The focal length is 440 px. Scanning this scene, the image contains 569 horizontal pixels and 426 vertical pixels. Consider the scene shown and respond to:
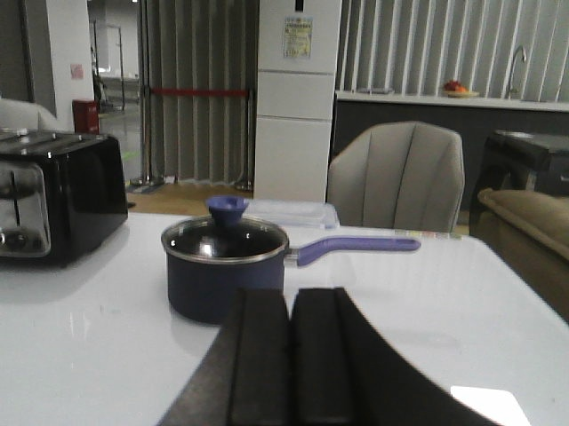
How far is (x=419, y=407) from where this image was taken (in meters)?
0.070

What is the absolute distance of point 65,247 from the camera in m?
0.665

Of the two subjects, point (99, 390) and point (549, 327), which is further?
point (549, 327)

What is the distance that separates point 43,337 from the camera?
0.514 metres

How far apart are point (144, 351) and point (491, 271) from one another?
58.0 centimetres

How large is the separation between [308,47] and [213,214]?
2929 millimetres

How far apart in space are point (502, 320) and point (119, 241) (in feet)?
2.076

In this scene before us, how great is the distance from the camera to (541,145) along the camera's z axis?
181.5cm

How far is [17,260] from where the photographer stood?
2.157 ft

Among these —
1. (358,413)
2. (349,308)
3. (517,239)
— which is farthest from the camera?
(517,239)

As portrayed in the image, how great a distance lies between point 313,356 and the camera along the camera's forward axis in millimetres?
88

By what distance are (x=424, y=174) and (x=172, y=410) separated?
1.576m

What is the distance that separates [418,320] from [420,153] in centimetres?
109.5

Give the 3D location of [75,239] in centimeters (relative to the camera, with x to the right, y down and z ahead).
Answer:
(-31.8, 5.6, 67.9)

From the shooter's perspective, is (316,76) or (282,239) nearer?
(282,239)

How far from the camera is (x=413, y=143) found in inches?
63.45

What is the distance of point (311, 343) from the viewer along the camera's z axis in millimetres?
92

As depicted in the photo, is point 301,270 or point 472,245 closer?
point 301,270

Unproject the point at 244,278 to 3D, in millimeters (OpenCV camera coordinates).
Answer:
(-46, 92, 533)

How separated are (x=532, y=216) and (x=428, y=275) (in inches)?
34.27

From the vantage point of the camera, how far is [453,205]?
1.425 metres

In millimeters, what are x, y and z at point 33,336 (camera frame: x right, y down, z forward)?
(-288, 156, 513)

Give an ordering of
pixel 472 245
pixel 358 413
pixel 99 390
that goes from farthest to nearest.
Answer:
pixel 472 245 → pixel 99 390 → pixel 358 413
